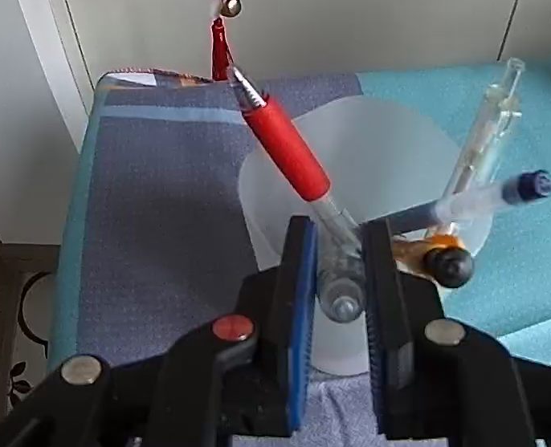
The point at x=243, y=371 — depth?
Maybe 8.4 centimeters.
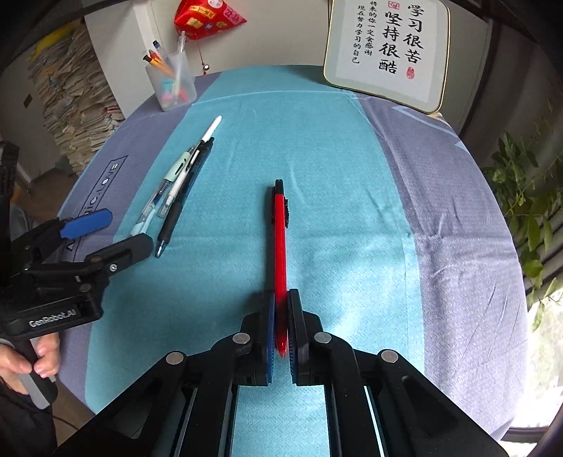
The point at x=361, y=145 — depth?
Maybe 19.4 centimeters.
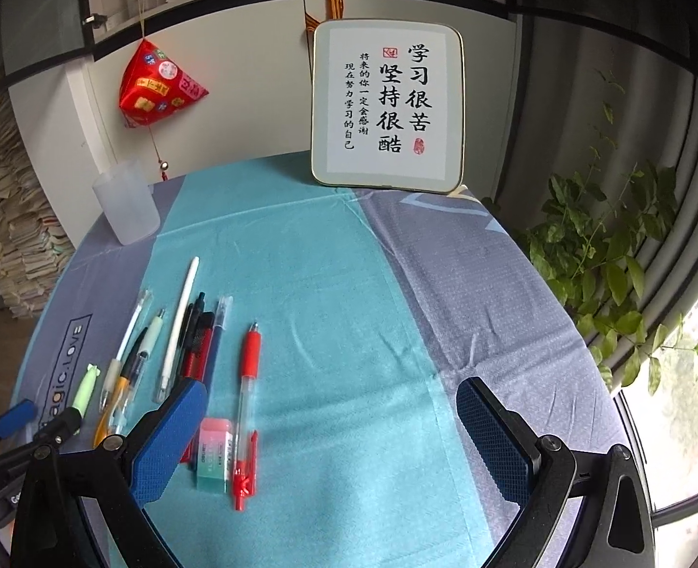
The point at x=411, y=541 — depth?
Maybe 11.7 centimeters.
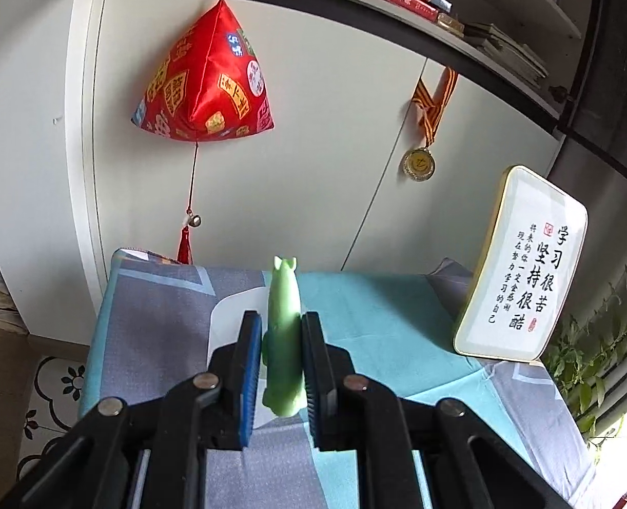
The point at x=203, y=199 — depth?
Maybe 51.7 centimeters.
